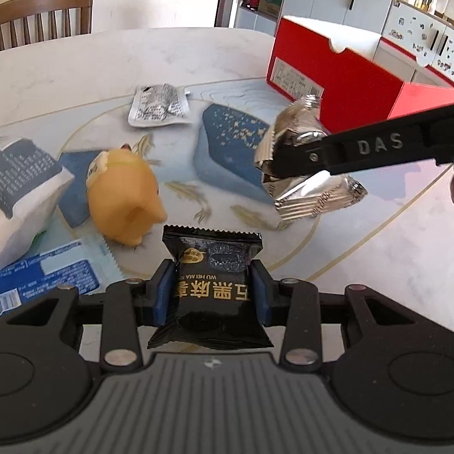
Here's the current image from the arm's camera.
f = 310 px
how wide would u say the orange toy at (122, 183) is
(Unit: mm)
46 millimetres
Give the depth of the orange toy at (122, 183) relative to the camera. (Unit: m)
0.18 metres
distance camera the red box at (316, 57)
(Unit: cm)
35 centimetres
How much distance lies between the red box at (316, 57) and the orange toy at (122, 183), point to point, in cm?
30 centimetres
